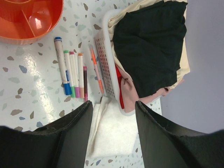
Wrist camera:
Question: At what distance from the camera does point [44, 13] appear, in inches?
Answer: That's 11.7 in.

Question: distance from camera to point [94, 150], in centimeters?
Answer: 39.0 cm or so.

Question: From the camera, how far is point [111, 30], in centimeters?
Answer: I'd estimate 31.0 cm.

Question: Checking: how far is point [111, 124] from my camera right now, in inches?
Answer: 17.2 in or so.

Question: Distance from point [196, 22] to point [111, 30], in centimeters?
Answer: Approximately 32.7 cm.

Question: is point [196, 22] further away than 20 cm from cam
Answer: yes

